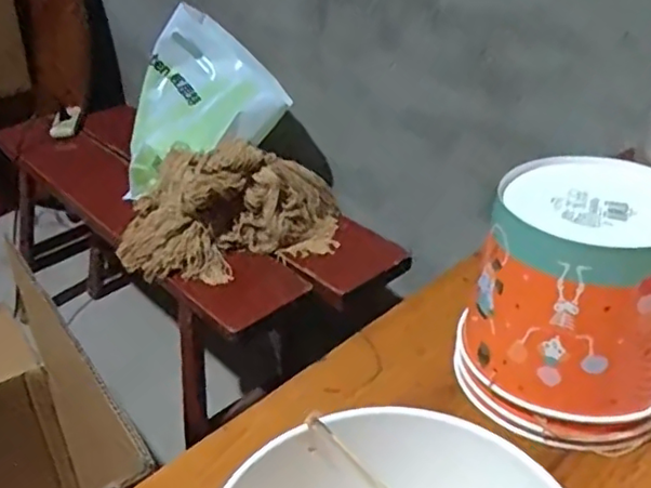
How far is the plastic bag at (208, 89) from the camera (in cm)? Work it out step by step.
Endpoints: (249, 51), (125, 198)
Real size ≈ 36.4 cm
Size in the image = √((249 - 125)² + (198 - 51)²) = 192 px
Focal length ≈ 650 px
Distance from the camera = focal length · real size / size in the image = 650 · 36.4 / 192 = 123.2 cm
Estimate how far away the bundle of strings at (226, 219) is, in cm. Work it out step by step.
Endpoints: (117, 247), (340, 213)
Real size ≈ 36.5 cm
Size in the image = √((340 - 117)² + (247 - 213)²) = 226 px
Distance from the camera = focal length · real size / size in the image = 650 · 36.5 / 226 = 105.0 cm
